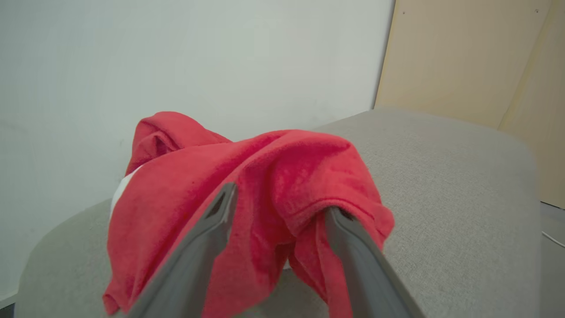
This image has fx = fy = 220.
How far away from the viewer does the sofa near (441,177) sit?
approximately 31.0 centimetres
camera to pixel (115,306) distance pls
approximately 17.0 centimetres
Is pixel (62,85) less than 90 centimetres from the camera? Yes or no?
yes
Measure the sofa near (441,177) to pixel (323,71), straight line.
approximately 65.0 centimetres
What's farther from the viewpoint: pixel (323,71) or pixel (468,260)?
pixel (323,71)
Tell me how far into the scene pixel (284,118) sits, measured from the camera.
approximately 79.3 centimetres
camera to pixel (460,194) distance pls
approximately 27.5 centimetres
